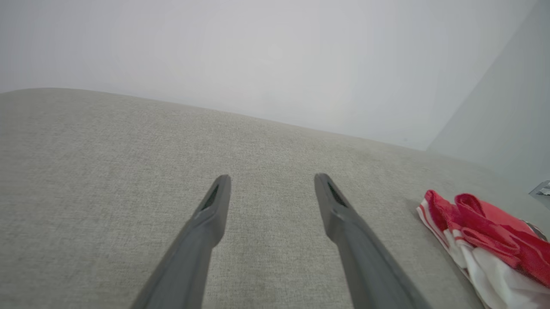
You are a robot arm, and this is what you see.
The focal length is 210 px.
Question: I need to know which is nearer the camera, point <152, 75> or the shirt located at <485, 232>.
Answer: That would be the shirt located at <485, 232>.

Question: What's the distance to point <81, 204> from the camera position? Round it.
Answer: Around 16 centimeters.

Question: What's the range from the camera to point <95, 195>? Round it.
Answer: It's roughly 17 centimeters from the lens.

Question: Estimate the distance between the camera and point <428, 56>. Round it.
Answer: I'd say 53 centimeters.

